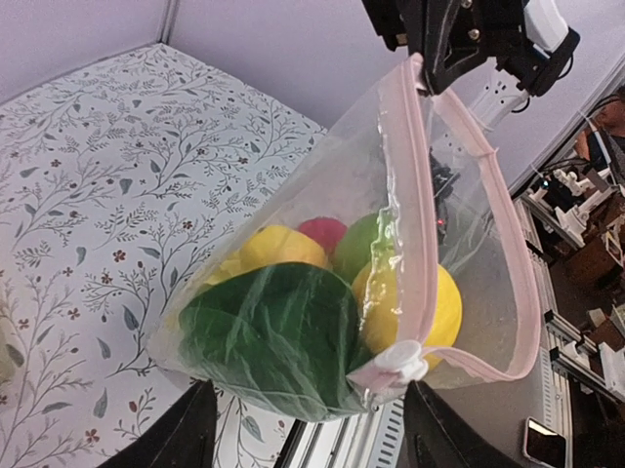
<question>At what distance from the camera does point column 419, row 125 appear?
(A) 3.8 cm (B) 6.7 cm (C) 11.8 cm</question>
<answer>C</answer>
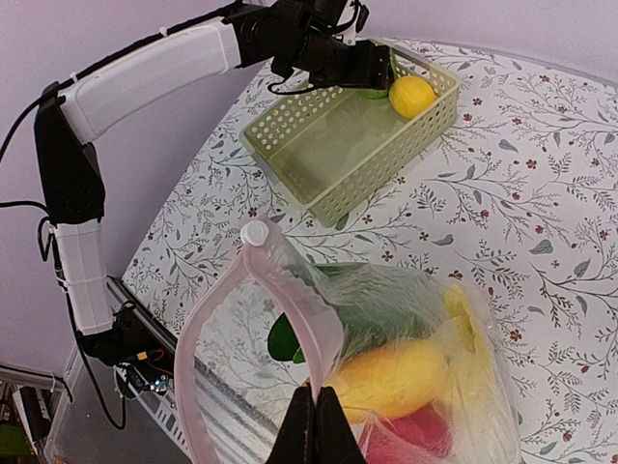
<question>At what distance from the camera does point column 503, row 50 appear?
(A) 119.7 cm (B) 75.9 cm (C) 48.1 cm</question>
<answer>C</answer>
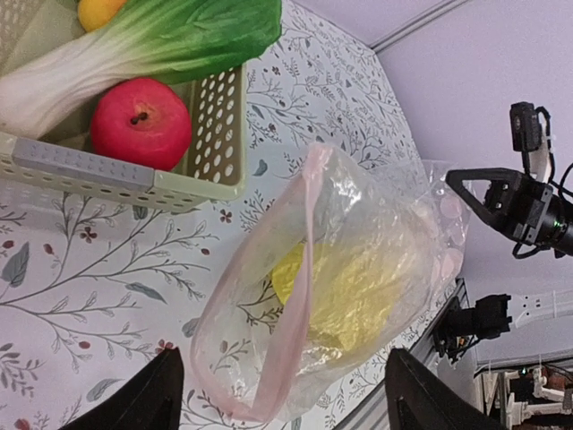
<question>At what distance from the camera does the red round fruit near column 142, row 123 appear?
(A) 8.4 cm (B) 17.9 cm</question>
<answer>B</answer>
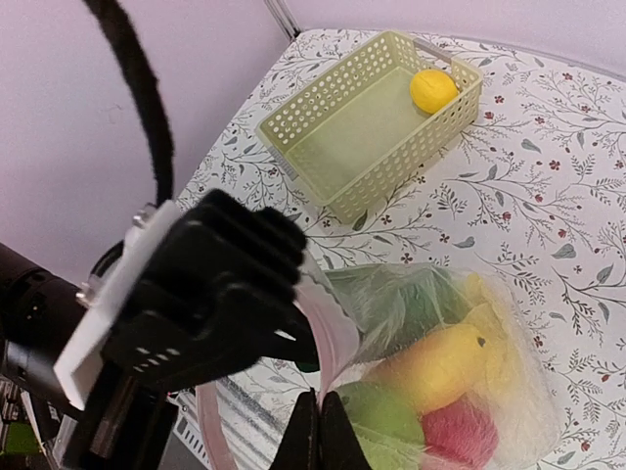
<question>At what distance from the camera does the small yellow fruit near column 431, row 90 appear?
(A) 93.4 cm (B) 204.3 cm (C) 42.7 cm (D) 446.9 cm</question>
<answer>C</answer>
